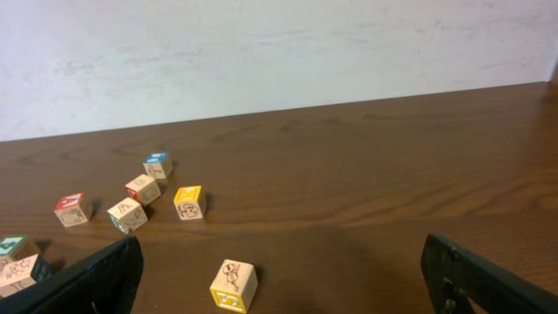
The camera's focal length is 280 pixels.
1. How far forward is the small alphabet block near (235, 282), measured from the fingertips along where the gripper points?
104mm
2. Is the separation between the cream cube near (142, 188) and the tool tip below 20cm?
No
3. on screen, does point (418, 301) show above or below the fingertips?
Below
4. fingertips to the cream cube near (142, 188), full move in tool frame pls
179mm to the left / 124mm down / 249mm forward
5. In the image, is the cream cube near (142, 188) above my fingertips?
Yes
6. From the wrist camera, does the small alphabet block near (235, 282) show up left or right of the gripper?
Left
